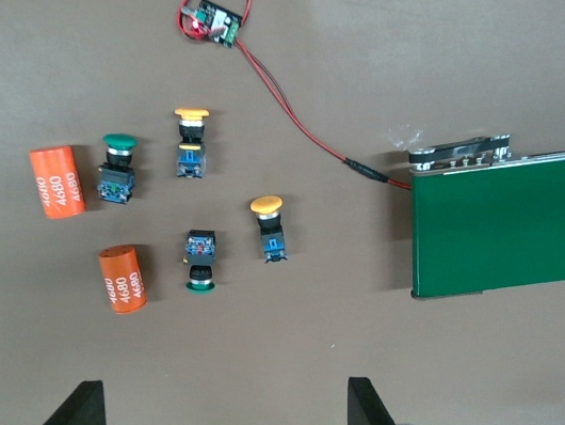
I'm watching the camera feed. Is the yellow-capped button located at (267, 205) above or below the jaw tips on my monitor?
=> above
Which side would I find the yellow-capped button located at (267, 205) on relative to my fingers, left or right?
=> right
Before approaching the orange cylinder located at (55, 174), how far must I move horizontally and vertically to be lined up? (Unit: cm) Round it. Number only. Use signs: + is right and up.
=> (-22, +10)
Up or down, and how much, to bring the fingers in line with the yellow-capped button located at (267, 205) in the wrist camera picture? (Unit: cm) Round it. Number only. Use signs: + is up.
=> +6
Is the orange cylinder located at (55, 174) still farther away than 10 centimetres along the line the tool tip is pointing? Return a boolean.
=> true
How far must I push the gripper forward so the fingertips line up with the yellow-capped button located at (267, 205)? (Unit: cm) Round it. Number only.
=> 34
